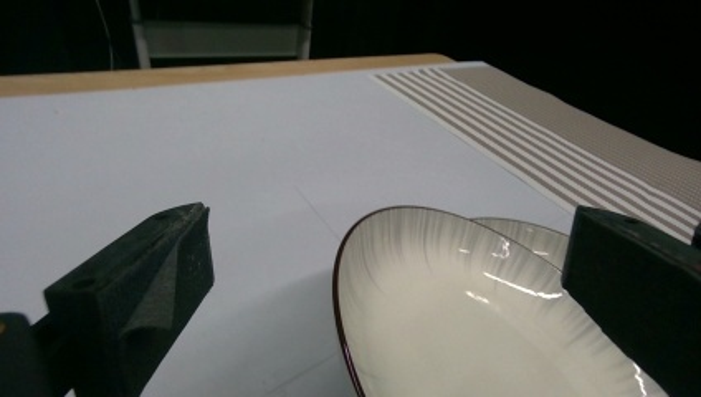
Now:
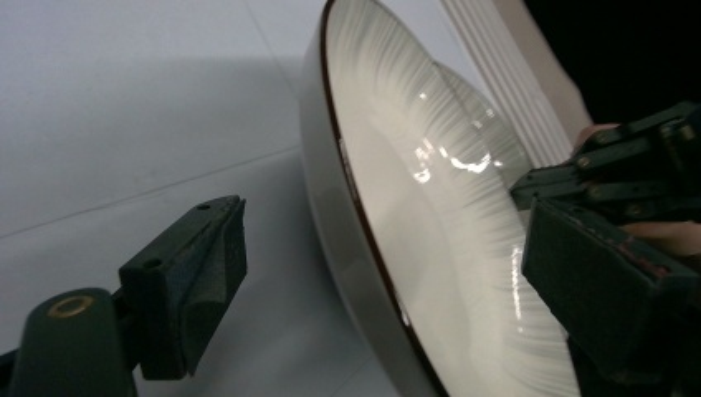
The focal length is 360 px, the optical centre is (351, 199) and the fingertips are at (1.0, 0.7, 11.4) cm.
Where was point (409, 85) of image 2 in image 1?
[461, 246]
